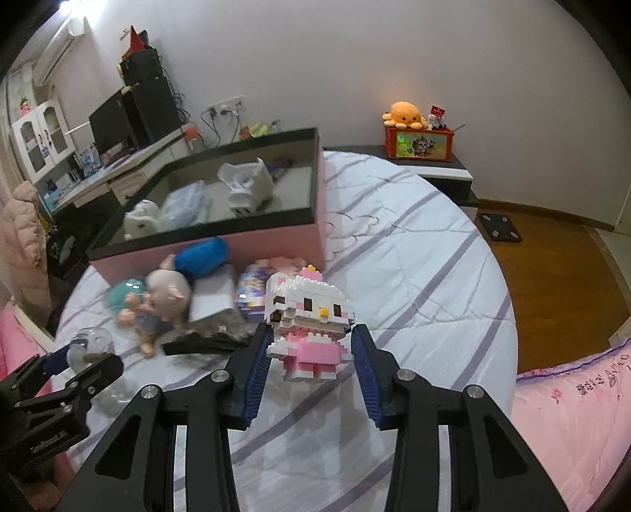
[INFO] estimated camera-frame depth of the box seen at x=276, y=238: 7 in
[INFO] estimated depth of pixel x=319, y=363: 4 in
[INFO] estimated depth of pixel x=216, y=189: 13 in
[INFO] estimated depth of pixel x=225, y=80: 38 in
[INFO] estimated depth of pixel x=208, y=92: 40 in
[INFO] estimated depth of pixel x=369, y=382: 3 in
